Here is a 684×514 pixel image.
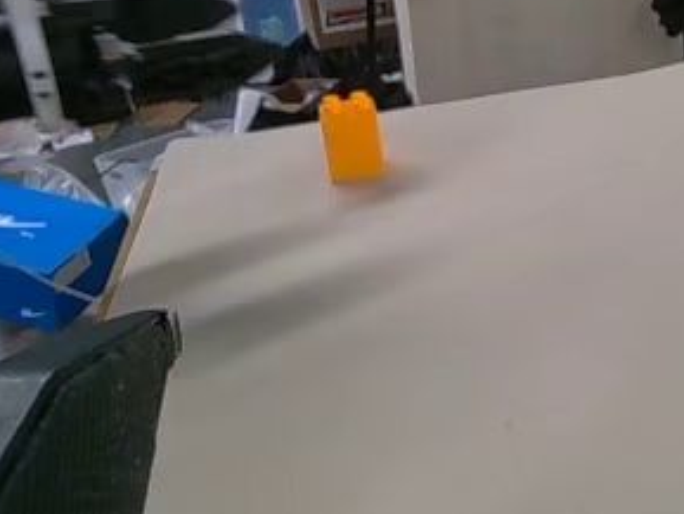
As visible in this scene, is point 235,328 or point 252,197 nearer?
point 235,328

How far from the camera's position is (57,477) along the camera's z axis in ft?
0.25

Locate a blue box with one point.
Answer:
(10,249)

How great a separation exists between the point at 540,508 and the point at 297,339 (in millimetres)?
146

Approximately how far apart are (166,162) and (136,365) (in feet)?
1.78

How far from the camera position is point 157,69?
1.403 feet

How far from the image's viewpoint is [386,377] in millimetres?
351

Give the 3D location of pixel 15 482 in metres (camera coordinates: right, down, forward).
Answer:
(-0.023, 0.016, 0.069)

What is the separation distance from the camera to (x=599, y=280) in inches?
15.13

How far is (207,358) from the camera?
1.269ft

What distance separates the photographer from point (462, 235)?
17.72 inches

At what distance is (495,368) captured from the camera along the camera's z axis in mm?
341

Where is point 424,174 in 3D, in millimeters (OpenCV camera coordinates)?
(48, -47, 531)

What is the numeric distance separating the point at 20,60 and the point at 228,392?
17.7cm

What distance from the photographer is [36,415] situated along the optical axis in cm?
7.5

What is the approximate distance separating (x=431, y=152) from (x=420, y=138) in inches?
1.11
